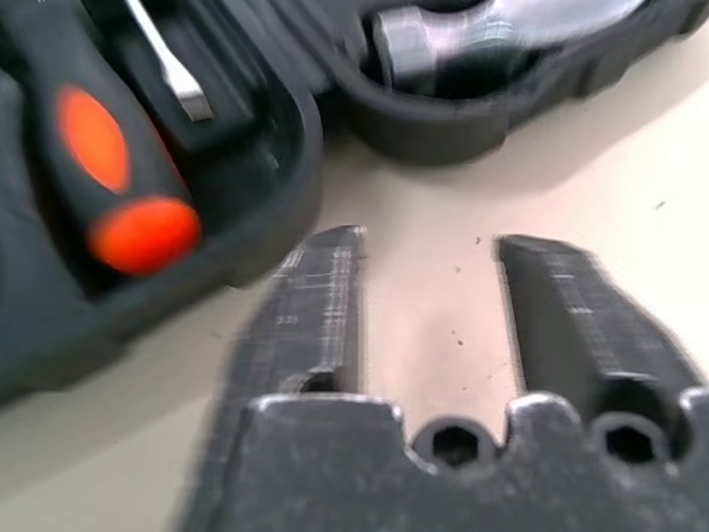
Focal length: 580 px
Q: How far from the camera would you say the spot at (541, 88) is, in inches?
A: About 5.5 inches from the camera.
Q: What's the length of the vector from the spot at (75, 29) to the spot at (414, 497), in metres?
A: Approximately 0.151 metres.
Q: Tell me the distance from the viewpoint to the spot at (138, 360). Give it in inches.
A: 5.9 inches from the camera.
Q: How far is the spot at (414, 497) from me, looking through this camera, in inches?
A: 2.0 inches.
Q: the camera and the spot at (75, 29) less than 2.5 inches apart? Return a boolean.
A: false
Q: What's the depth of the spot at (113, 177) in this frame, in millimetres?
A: Somewhere near 128 millimetres.
